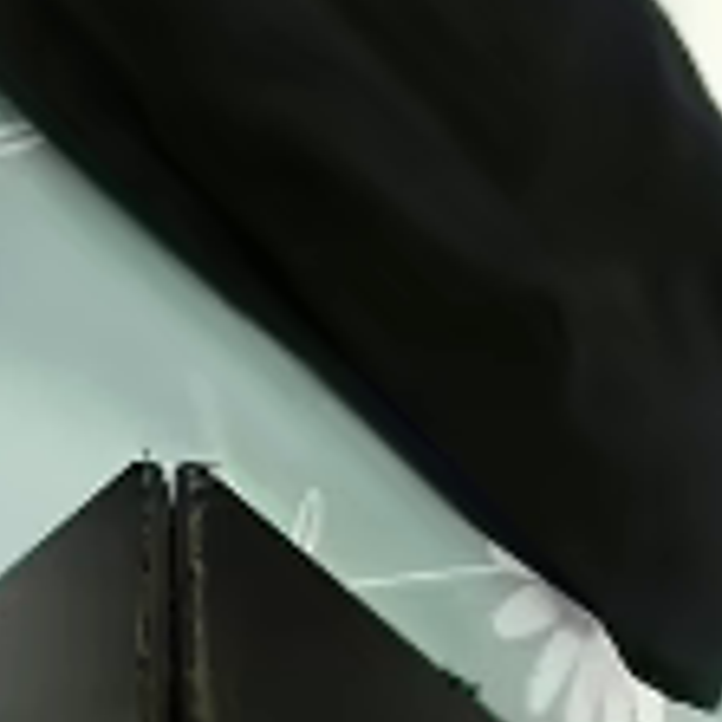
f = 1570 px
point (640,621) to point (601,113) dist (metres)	0.156
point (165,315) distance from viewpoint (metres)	0.388
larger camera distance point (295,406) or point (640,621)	point (640,621)
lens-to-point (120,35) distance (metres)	0.364
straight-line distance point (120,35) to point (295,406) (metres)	0.111
